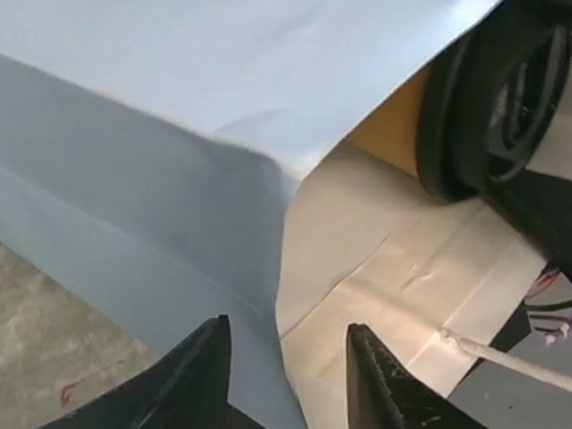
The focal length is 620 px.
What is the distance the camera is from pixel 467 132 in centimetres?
20.1

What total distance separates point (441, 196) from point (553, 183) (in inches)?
2.05

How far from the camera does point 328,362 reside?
0.205m

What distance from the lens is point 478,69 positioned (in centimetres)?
19.4

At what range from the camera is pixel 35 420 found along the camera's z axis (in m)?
0.328

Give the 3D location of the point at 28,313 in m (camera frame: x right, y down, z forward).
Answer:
(-0.138, 0.054, 0.332)

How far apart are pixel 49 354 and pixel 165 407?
276 mm

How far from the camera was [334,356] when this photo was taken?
0.676ft

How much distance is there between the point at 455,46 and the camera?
0.192 meters

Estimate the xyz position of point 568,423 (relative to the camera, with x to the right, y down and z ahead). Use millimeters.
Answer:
(289, 214, 601)

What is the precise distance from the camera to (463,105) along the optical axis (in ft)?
0.650

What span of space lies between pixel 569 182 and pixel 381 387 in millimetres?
179

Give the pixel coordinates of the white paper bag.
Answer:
(126, 69)

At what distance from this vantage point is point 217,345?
5.12 inches

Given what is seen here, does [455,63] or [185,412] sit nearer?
[185,412]

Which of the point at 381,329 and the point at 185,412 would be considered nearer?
the point at 185,412

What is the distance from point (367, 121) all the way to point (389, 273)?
0.057 metres
